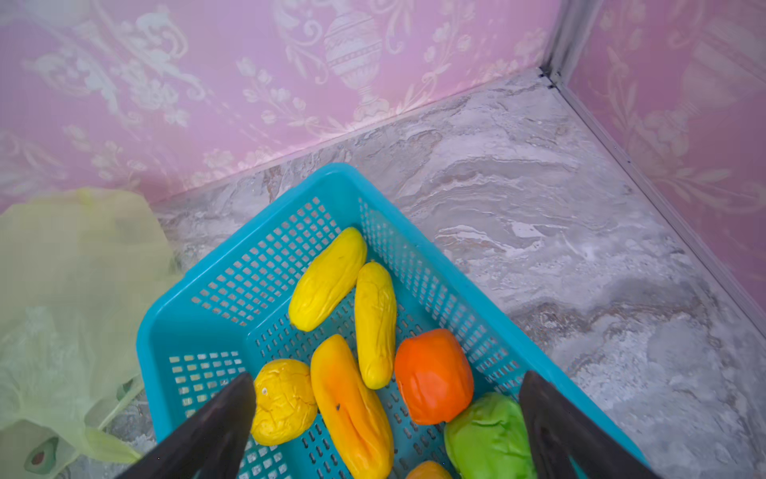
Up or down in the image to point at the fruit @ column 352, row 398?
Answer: Down.
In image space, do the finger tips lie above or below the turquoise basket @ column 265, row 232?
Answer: Below.
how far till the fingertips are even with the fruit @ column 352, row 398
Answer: 4 in.
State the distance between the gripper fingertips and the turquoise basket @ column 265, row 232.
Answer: 9 in.
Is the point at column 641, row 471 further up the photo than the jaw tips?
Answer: No.
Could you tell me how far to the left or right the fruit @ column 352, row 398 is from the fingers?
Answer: Left: 1 in.
